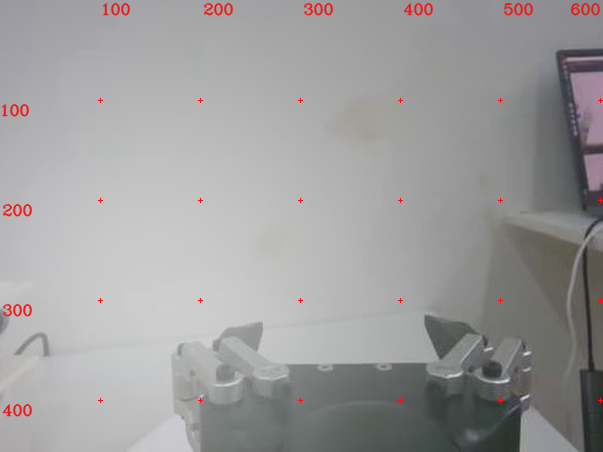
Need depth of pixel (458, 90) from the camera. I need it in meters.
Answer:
0.660
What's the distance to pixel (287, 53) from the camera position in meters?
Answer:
0.614
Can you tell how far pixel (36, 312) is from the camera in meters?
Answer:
0.616
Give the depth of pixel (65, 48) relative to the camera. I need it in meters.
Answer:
0.575
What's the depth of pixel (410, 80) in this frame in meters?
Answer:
0.646
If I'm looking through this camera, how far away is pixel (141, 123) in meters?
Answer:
0.598
